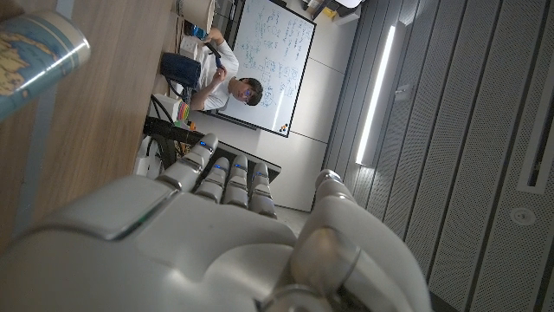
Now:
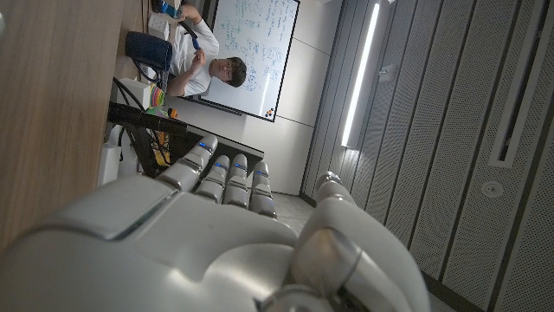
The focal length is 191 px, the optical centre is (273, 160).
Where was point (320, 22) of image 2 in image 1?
[335, 43]
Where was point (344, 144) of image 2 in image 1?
[358, 161]
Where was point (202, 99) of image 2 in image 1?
[220, 113]
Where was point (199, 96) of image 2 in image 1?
[217, 111]
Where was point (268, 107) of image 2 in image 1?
[283, 123]
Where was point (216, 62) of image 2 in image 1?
[235, 80]
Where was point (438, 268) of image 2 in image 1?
[463, 299]
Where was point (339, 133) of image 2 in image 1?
[354, 151]
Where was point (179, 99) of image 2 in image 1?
[199, 113]
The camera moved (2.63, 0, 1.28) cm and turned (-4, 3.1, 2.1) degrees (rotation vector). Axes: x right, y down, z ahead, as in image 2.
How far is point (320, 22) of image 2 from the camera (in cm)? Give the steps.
In image 1: (335, 43)
Lens distortion: small, but non-square pixels can throw off triangulation
Depth ≈ 237.4 cm
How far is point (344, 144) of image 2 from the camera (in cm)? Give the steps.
In image 1: (358, 161)
Lens distortion: small
Corrected for the turn = (358, 161) rotated by (4, -3.1, -2.1) degrees = (346, 145)
Disparity in x = 346 - 344 = 2 px, too small to triangulate
Depth ≈ 186.2 cm
